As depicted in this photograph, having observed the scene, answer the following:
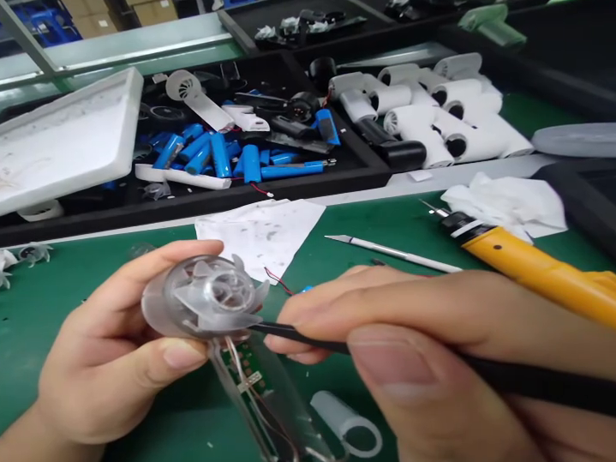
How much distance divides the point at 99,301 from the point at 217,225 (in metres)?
0.186

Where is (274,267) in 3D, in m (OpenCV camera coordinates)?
(-0.032, 0.046, 0.254)

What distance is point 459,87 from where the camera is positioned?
1.316ft

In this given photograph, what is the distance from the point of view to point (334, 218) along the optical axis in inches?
11.52

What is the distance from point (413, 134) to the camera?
0.362 meters

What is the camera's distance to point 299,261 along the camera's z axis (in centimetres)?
25.9

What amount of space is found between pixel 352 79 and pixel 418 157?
219 mm

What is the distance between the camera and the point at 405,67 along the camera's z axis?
0.432 metres

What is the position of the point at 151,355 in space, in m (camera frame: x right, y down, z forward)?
(-0.062, 0.067, 0.094)

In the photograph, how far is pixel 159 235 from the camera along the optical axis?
0.266 metres

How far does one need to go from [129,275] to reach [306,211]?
0.214 m

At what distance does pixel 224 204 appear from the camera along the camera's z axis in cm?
26.6

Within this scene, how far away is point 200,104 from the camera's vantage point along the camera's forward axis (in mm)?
320

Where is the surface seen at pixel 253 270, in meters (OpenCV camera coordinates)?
(-0.052, 0.049, 0.251)

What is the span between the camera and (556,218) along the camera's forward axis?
0.296 metres

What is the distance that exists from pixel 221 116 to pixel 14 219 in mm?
292

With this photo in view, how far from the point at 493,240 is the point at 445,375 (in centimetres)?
22.8
